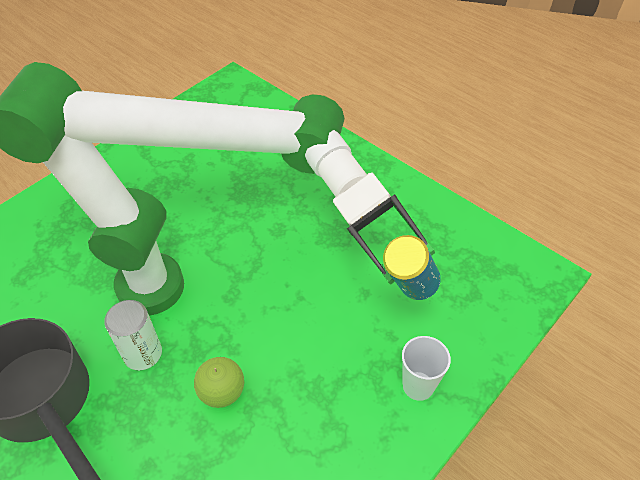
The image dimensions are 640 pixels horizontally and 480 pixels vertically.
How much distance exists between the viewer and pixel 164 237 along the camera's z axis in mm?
1227

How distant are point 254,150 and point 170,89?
2.02m

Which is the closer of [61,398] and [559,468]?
[61,398]

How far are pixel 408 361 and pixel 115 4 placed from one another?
9.790 ft

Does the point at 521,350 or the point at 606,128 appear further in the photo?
the point at 606,128

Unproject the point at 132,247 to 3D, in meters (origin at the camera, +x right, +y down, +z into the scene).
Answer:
(-0.289, 0.012, 0.964)

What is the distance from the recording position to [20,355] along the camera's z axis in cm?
106.0

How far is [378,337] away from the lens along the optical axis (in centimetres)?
108.6

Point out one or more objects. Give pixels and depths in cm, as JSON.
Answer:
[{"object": "can", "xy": [133, 334], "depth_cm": 96.0}]

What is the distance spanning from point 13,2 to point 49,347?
2928 millimetres

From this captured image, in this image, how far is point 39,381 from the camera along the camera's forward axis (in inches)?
40.68

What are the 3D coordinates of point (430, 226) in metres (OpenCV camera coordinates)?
(0.219, -0.027, 1.241)

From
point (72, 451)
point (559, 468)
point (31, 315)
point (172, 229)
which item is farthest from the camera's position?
point (559, 468)

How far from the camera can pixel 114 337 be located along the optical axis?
37.98 inches

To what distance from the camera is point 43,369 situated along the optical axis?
1047 mm

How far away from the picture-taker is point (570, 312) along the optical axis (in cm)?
211.8

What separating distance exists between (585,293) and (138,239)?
5.588 feet

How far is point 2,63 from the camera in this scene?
3.00 meters
